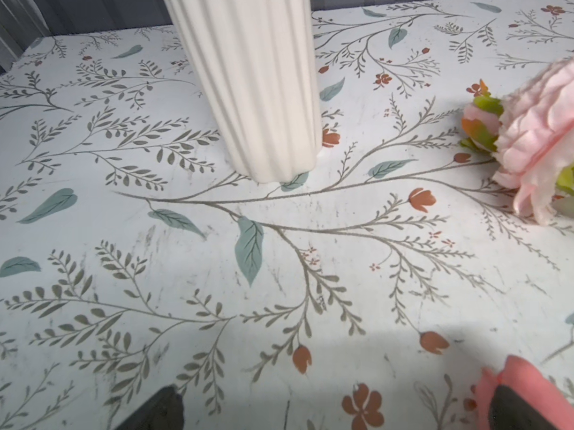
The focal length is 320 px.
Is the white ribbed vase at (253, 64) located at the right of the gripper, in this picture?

No.

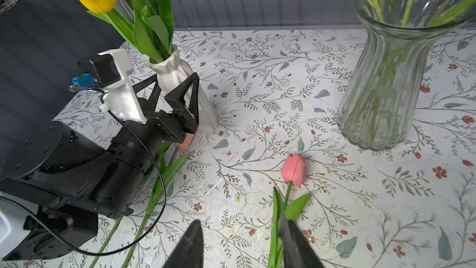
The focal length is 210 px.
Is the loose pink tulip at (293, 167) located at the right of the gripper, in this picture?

Yes.

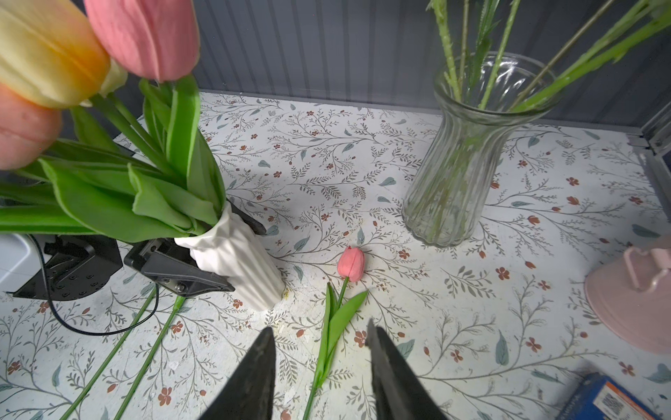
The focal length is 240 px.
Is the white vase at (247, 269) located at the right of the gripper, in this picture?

No.

